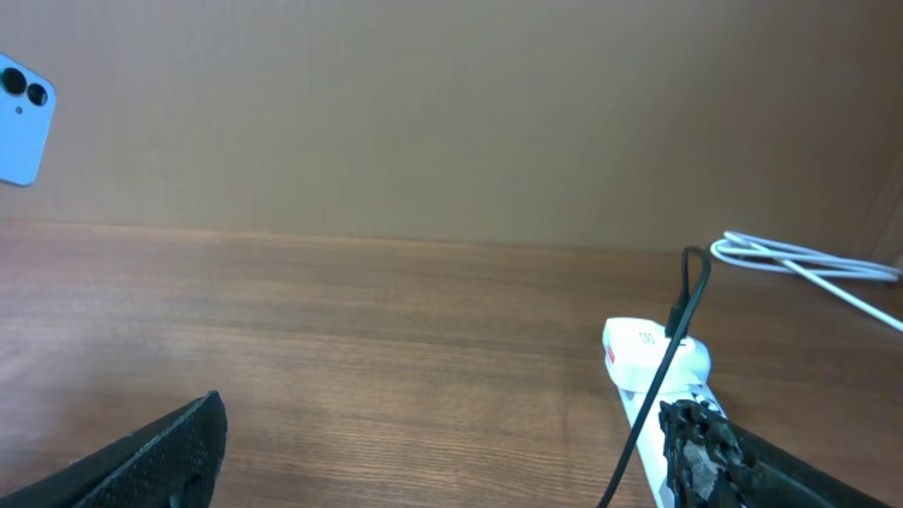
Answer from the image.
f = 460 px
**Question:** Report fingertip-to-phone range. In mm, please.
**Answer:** 330 millimeters

